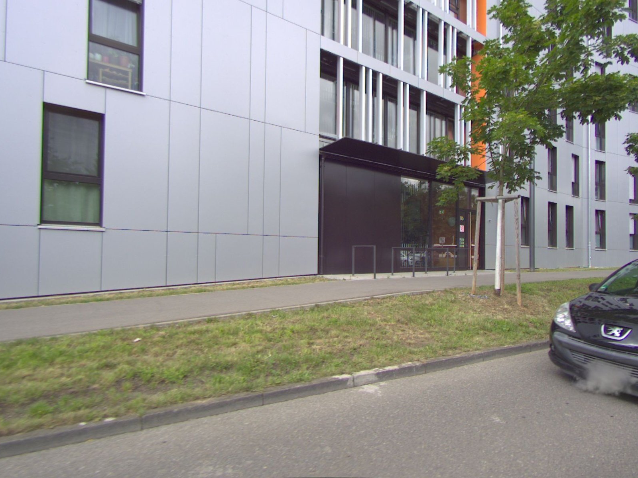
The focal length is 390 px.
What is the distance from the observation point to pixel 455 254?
15.2m

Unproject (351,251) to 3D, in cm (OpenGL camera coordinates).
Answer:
(94, -33, -1118)

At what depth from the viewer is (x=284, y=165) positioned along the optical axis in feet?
34.7

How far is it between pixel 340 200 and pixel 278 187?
7.55 ft

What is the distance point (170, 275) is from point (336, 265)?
4853mm

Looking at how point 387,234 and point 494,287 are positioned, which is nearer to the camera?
point 494,287

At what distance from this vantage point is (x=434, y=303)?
7.00m

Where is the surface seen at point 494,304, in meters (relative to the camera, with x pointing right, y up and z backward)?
(3.31, -1.19, -7.30)

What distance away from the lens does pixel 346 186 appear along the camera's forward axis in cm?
1197

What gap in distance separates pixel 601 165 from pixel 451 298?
2194cm

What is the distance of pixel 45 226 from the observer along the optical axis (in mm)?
7608

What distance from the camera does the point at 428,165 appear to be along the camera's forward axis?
1337 centimetres

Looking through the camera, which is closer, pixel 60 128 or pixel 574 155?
pixel 60 128

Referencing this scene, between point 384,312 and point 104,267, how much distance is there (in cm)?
567

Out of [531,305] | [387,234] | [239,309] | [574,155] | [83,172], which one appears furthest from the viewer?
[574,155]

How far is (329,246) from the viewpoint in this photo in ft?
38.0

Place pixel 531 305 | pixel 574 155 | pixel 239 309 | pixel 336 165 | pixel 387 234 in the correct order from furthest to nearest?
pixel 574 155, pixel 387 234, pixel 336 165, pixel 531 305, pixel 239 309

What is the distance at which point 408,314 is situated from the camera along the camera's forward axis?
250 inches

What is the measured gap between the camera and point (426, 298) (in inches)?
289

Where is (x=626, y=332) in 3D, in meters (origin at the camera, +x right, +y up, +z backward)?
(3.20, -0.94, -3.99)

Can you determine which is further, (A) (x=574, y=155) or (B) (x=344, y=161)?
(A) (x=574, y=155)

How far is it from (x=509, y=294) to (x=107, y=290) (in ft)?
27.0

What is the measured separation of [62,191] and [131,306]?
10.6 feet
